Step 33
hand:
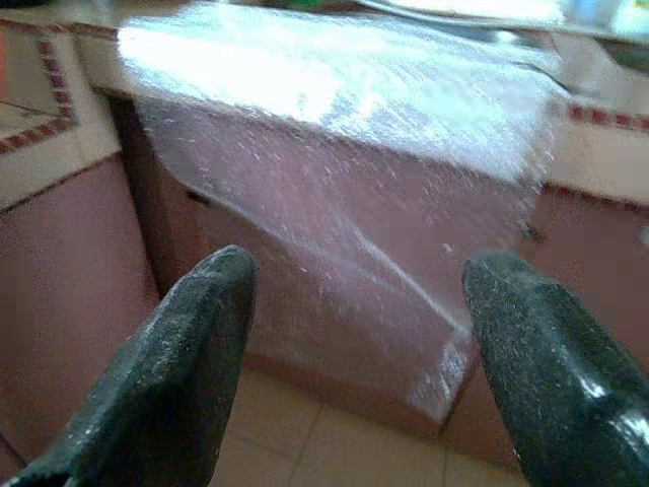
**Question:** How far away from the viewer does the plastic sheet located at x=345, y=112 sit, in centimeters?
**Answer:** approximately 43.3cm

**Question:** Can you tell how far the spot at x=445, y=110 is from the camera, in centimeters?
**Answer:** approximately 39.5cm

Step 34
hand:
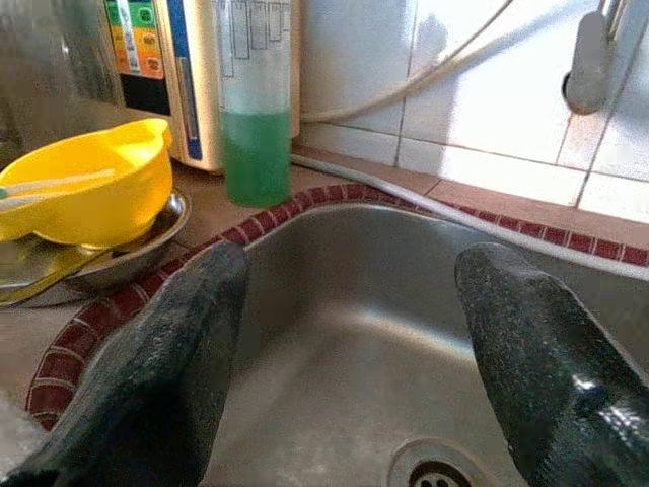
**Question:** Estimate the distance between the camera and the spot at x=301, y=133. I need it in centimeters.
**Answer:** approximately 53.3cm

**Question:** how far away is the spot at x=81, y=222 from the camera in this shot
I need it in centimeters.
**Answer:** approximately 25.5cm

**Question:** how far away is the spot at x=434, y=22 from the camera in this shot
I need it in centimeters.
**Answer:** approximately 40.3cm

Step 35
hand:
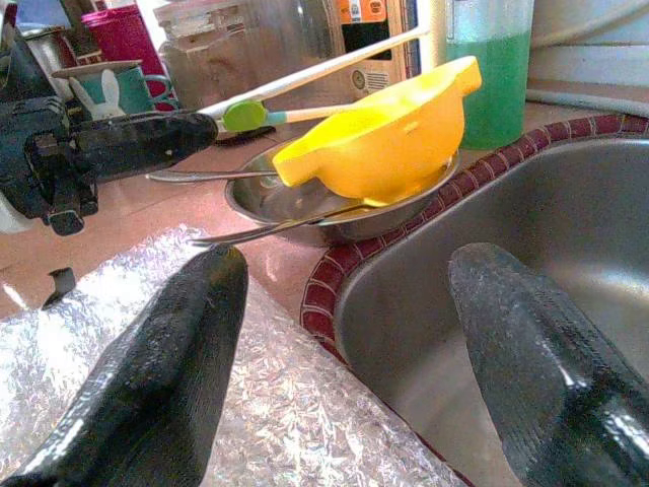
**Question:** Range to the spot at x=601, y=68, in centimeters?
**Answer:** approximately 40.2cm

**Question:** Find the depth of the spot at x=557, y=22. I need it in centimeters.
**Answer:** approximately 41.3cm

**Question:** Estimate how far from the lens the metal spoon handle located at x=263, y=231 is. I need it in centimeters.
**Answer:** approximately 25.1cm

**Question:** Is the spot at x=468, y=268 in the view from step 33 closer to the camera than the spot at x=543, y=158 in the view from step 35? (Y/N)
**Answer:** Y

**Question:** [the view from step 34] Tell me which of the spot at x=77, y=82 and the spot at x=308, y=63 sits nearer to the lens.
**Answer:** the spot at x=77, y=82

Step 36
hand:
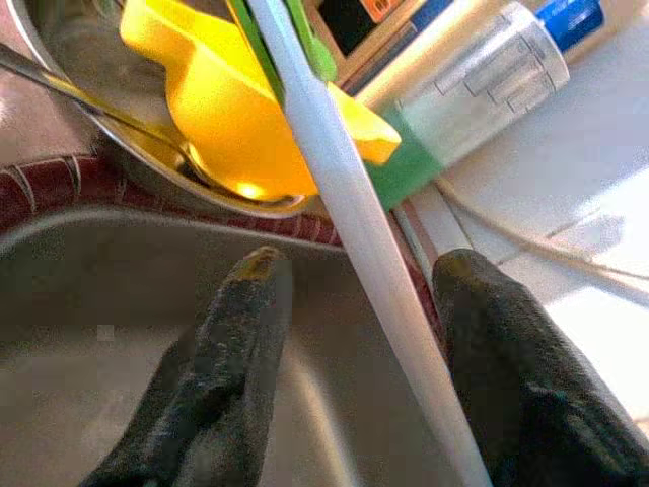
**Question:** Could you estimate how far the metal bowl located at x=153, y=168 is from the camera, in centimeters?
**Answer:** approximately 15.5cm

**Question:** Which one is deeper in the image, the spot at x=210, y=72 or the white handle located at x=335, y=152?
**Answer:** the spot at x=210, y=72

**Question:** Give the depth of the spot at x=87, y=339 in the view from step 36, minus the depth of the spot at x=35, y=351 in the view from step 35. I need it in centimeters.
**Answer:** 4.8cm

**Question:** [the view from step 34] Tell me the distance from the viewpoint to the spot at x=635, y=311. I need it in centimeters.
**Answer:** approximately 32.2cm

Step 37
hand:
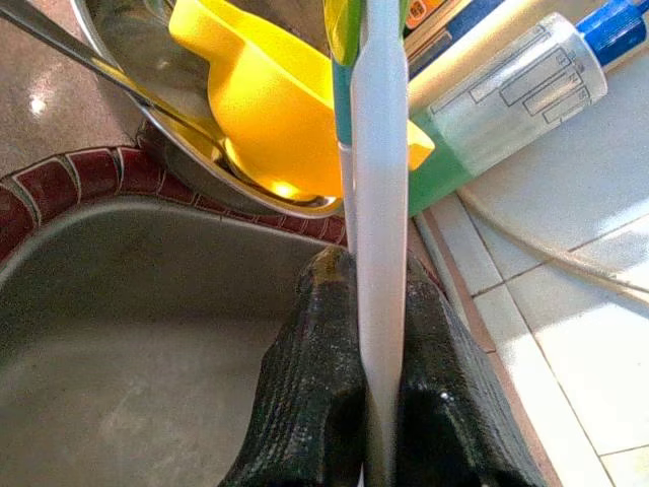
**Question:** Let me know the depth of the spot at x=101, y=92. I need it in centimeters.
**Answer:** approximately 16.4cm

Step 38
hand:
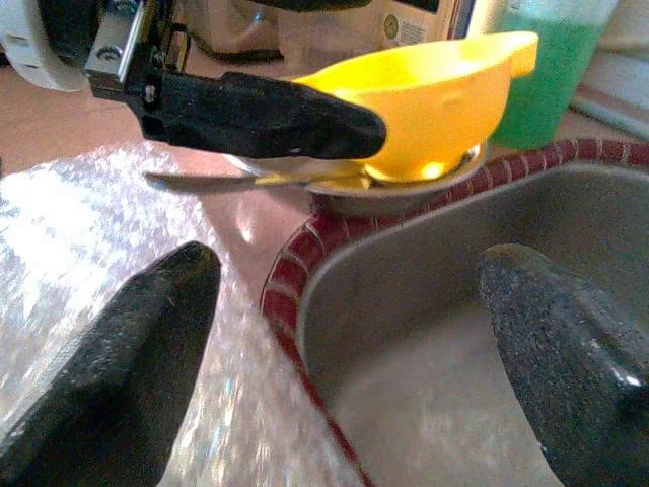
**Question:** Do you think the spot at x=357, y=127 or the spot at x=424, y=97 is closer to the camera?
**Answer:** the spot at x=357, y=127

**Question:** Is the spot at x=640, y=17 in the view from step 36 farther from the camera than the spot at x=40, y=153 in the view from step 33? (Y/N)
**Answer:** N

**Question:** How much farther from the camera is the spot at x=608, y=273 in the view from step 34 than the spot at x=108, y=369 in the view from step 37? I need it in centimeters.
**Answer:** 5.7cm

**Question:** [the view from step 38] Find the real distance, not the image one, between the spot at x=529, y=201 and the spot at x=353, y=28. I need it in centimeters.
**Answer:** approximately 21.4cm

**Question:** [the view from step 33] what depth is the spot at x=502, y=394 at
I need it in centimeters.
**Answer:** approximately 8.0cm

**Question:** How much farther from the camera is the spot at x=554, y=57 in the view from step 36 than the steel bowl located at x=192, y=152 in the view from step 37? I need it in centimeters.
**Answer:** 8.3cm

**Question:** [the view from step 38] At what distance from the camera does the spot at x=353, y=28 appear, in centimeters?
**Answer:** approximately 36.6cm

